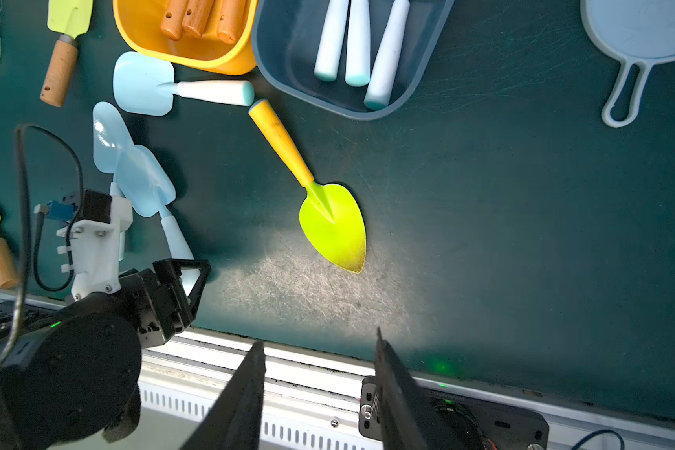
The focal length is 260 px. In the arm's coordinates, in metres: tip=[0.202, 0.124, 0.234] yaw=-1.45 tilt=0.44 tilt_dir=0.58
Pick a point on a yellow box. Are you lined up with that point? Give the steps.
Yellow box: at (140, 5)
Where the gripper would land: (358, 243)
Offset right in the picture ≈ -0.246 m
Offset up in the picture ≈ 0.249 m
Picture right, in the arm's axes = (cos(yaw), sin(yaw)) = (cos(-1.45), sin(-1.45)) = (0.121, -0.993)
Picture up, in the arm's axes = (-sin(yaw), cos(yaw)) = (0.993, 0.121)
Move = offset right × picture right + offset up × picture up = -0.246 × (0.121, -0.993) + 0.249 × (0.993, 0.121) = (0.217, 0.274) m
Target = tip + move = (0.202, 0.124) + (0.217, 0.274) = (0.419, 0.398) m
Distance to move = √(0.217² + 0.274²) = 0.350 m
Lined up (within 0.02 m)? 0.350 ≥ 0.02, so no
